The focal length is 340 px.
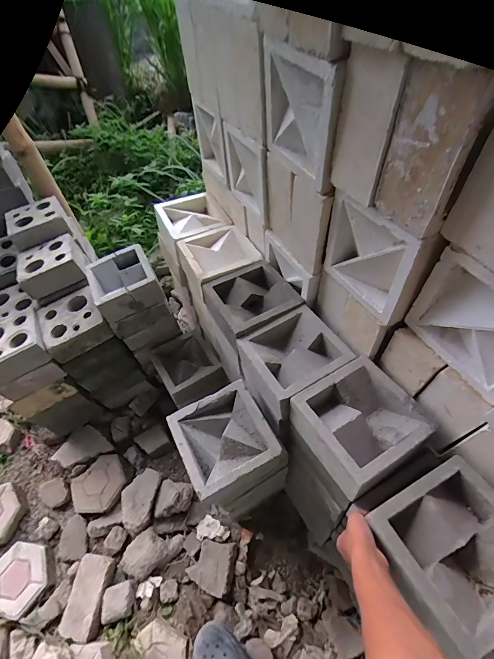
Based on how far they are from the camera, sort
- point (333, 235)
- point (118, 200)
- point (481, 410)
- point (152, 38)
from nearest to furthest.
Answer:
1. point (481, 410)
2. point (333, 235)
3. point (118, 200)
4. point (152, 38)

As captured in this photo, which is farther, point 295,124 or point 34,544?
point 34,544

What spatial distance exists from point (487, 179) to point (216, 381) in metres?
0.932

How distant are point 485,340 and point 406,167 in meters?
0.286

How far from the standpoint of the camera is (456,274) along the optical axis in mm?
516

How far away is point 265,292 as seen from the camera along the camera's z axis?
90.4 cm

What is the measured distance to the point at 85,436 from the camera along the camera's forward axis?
52.79 inches

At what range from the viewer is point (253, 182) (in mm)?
813

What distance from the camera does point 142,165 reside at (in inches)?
76.51

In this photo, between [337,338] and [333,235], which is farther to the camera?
[337,338]

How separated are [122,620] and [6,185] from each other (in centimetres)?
160.4

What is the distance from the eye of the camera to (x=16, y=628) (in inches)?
41.29

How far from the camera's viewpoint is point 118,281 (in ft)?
3.665

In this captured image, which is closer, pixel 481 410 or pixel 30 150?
pixel 481 410

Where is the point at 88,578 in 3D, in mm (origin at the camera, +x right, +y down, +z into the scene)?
(-519, 818, 1104)

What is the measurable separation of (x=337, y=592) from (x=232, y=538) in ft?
1.197

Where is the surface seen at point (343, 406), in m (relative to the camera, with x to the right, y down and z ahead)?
(0.200, 0.159, 0.697)

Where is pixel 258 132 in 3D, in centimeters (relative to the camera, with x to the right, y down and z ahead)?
(2.2, -39.9, 68.1)

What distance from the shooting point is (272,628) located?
3.319ft

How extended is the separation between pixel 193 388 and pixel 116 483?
473 millimetres

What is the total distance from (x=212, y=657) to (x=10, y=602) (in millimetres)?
676

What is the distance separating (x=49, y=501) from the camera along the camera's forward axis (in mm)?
1231

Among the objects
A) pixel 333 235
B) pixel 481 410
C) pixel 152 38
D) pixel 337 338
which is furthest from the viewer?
pixel 152 38
